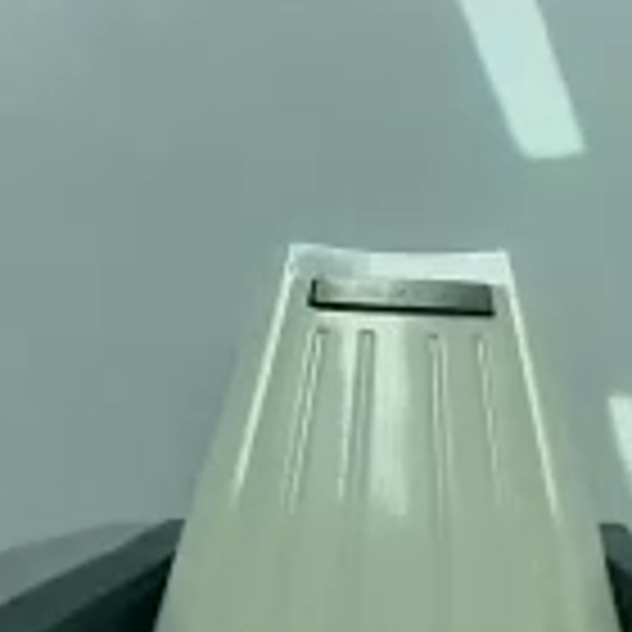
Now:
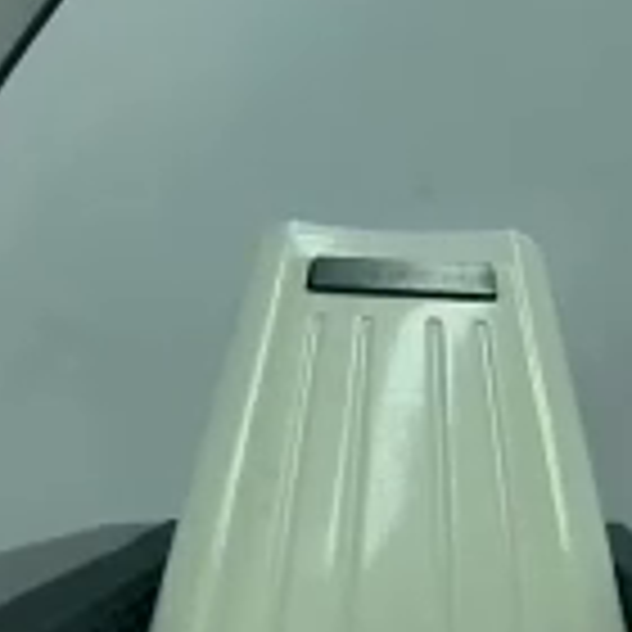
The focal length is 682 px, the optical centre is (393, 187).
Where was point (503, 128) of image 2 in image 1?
out of view
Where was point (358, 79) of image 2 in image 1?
out of view
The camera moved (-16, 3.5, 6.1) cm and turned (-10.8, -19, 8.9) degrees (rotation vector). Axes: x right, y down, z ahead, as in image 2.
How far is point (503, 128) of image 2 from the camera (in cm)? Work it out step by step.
In image 1: out of view, so can't triangulate
Depth ≈ 18.5 cm
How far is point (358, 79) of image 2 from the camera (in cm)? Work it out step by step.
In image 1: out of view, so can't triangulate
Depth ≈ 22.7 cm
